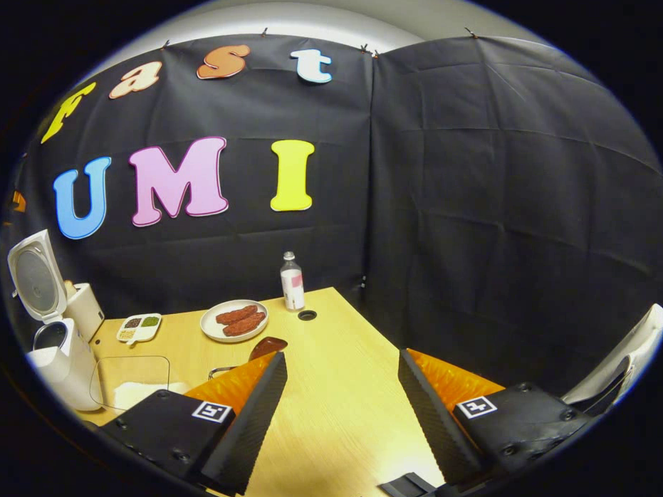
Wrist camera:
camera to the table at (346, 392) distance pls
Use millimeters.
Roughly 339mm

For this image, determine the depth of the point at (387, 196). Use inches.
Roughly 36in

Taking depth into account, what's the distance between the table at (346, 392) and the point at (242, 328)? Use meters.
Roughly 0.34m

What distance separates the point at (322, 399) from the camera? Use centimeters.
Roughly 32cm

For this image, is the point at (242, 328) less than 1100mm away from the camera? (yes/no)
Yes

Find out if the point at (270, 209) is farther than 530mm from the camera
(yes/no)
Yes

